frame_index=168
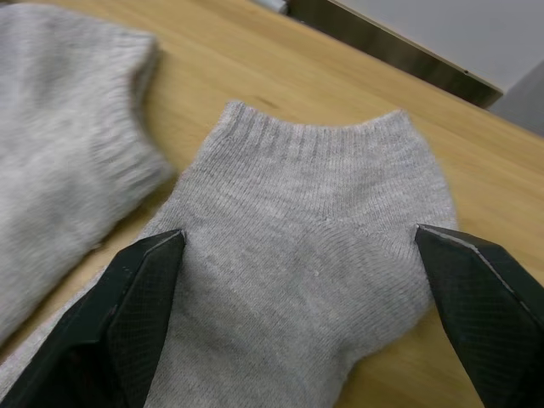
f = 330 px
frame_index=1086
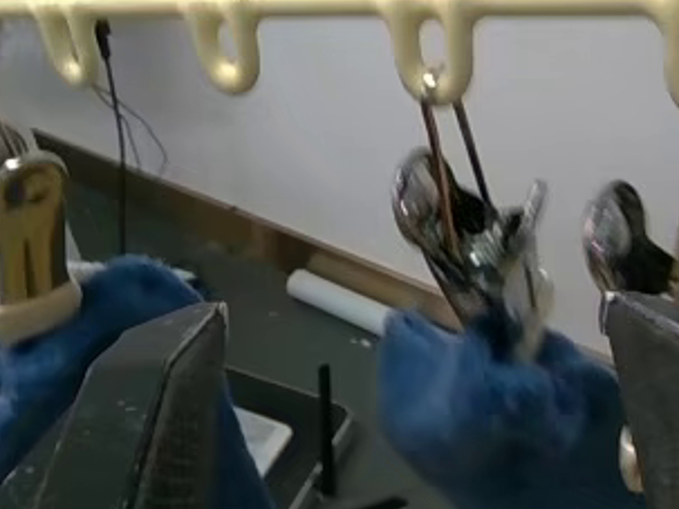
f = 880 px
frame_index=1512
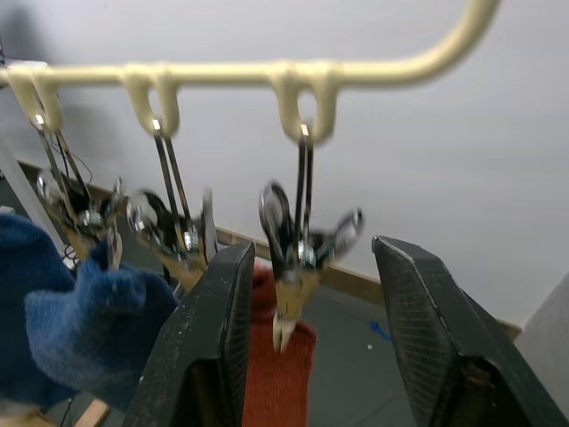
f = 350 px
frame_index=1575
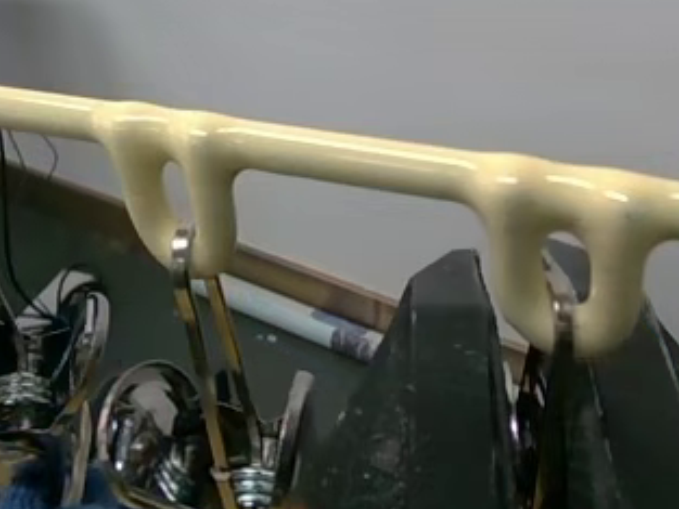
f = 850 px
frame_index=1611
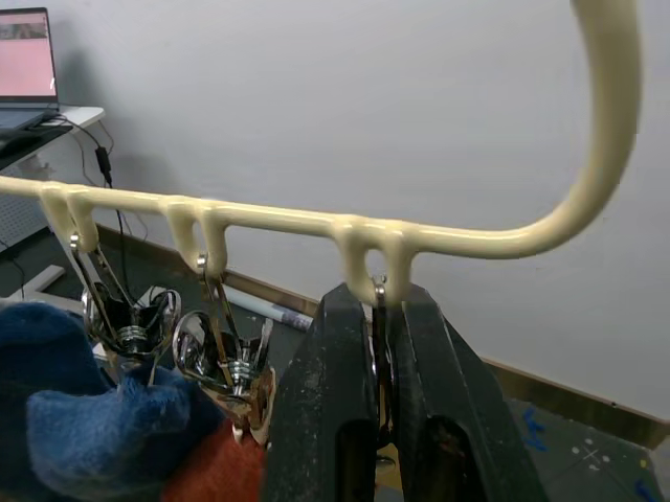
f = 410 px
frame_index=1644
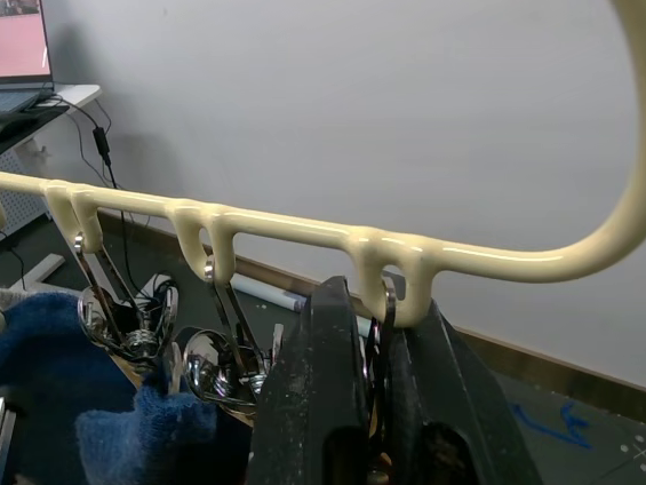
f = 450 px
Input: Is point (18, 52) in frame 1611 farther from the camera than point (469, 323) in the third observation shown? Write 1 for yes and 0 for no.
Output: 1
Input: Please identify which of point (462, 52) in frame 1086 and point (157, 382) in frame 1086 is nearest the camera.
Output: Point (157, 382) in frame 1086.
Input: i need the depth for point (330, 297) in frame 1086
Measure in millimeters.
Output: Approximately 1344 mm.
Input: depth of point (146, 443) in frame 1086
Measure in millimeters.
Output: Approximately 73 mm.
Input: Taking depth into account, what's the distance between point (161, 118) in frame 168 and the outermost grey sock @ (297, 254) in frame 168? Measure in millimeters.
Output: Approximately 72 mm.
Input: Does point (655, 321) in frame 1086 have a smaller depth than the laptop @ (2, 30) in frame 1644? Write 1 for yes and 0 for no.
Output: 1
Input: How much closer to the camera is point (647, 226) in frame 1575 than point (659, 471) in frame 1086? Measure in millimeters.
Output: 24 mm.
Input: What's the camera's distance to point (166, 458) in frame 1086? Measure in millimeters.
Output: Approximately 75 mm.
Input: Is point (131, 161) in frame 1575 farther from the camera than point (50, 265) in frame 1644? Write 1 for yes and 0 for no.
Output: 0
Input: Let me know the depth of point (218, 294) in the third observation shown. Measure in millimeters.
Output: Approximately 73 mm.
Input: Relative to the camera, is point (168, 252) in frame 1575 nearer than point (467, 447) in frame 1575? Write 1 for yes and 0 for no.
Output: 0
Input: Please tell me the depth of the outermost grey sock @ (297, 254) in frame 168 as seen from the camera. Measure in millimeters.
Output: Approximately 100 mm.
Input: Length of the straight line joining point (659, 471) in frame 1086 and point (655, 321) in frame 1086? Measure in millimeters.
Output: Approximately 16 mm.
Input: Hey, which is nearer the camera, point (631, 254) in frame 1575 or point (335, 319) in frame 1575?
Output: Point (631, 254) in frame 1575.
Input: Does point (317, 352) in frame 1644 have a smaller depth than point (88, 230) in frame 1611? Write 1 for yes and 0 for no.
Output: 1
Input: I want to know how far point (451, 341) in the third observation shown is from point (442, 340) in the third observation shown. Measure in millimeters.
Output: Approximately 2 mm.
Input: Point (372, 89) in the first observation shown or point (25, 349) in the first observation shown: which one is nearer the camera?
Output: Point (25, 349) in the first observation shown.
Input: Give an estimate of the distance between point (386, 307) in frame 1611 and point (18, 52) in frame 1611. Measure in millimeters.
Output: Approximately 1265 mm.
